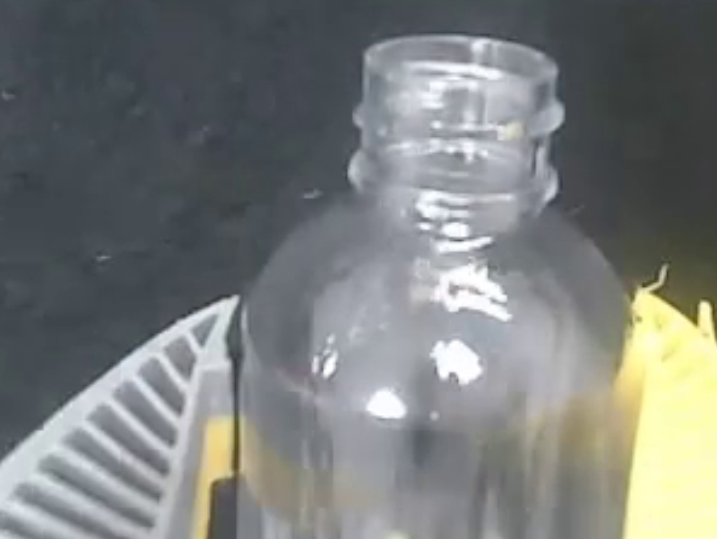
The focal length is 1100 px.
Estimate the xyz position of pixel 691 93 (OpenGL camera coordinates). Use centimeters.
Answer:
(4.5, 2.4, -14.6)

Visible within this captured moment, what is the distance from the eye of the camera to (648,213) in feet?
0.50

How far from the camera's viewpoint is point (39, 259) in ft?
0.52

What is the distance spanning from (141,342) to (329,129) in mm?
42

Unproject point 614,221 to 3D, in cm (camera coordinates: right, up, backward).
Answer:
(3.6, 0.7, -15.3)

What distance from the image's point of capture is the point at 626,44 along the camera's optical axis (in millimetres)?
145

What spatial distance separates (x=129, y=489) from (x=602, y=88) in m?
0.08

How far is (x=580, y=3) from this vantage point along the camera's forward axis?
0.470 feet

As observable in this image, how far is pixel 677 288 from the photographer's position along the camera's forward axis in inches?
6.15

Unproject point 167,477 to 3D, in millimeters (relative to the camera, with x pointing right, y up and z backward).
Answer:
(-17, -19, -103)

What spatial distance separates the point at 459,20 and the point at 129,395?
67 millimetres

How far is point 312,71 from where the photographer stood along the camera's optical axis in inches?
5.81

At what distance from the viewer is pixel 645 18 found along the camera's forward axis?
0.14m

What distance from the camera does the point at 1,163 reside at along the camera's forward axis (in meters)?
0.15

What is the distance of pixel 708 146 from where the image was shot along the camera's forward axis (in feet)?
0.49
